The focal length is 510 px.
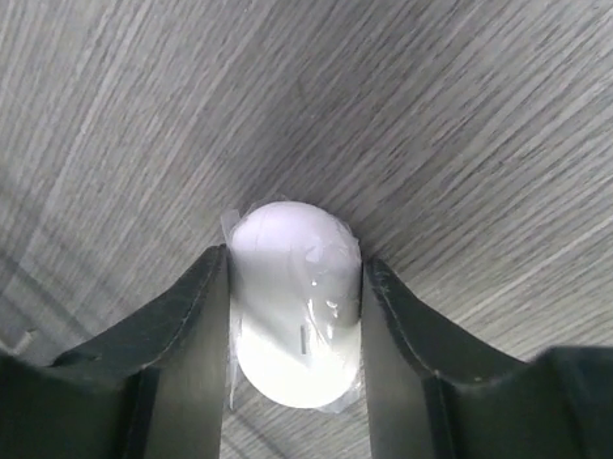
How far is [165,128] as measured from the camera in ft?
0.51

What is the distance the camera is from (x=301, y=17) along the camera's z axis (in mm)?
126

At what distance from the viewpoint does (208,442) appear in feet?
0.33

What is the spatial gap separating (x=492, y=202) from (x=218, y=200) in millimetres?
81

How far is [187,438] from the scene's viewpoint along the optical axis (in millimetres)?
81

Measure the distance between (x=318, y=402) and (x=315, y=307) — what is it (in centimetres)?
3.3

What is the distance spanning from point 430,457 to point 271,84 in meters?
0.10

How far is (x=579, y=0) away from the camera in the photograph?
0.10m

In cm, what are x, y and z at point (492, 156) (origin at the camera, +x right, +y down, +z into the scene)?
(4.6, -1.8, 12.5)

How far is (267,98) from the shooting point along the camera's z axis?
13.9cm

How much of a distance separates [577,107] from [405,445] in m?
0.08

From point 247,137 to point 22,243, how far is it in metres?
0.12

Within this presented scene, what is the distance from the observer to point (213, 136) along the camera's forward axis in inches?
5.95

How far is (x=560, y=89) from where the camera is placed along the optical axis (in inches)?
4.44

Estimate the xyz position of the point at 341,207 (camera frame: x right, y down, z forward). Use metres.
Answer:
(0.010, -0.006, 0.146)

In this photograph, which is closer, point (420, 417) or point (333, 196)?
point (420, 417)

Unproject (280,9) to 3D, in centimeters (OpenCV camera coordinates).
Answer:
(-0.7, -5.5, 12.7)

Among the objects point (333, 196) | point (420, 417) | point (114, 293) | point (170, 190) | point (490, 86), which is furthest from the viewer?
point (114, 293)

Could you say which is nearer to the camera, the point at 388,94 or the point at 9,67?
the point at 388,94

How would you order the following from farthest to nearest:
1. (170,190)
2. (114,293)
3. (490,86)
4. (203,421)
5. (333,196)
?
(114,293)
(170,190)
(333,196)
(490,86)
(203,421)

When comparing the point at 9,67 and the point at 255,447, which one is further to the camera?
the point at 255,447

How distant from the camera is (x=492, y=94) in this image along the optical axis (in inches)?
4.65

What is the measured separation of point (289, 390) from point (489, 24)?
0.370 ft
